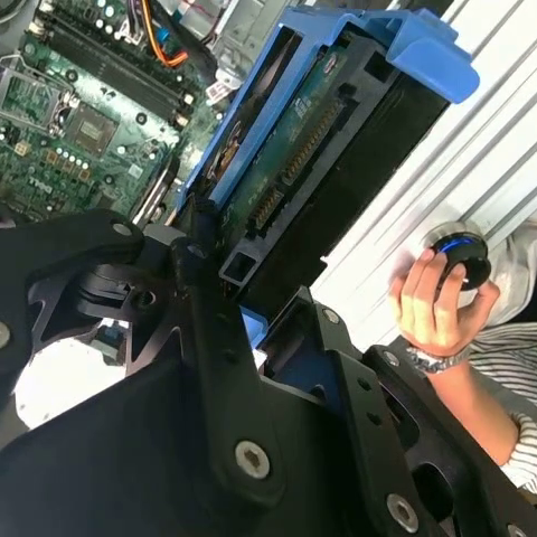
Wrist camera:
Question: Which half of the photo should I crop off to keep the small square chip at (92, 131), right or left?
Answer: Right

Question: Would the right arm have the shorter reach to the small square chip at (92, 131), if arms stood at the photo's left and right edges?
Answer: No

